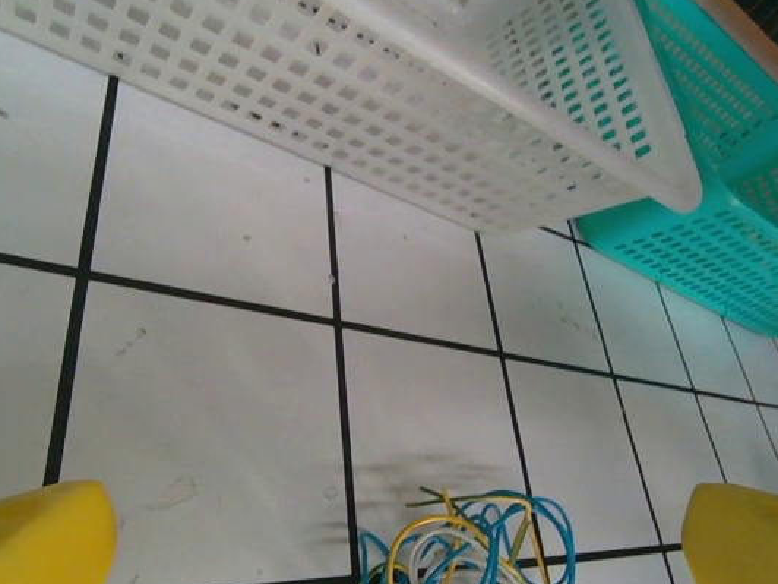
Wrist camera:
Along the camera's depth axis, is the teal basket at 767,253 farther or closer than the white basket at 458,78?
farther
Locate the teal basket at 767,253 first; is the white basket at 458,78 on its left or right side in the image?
left
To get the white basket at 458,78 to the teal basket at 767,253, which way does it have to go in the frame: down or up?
down
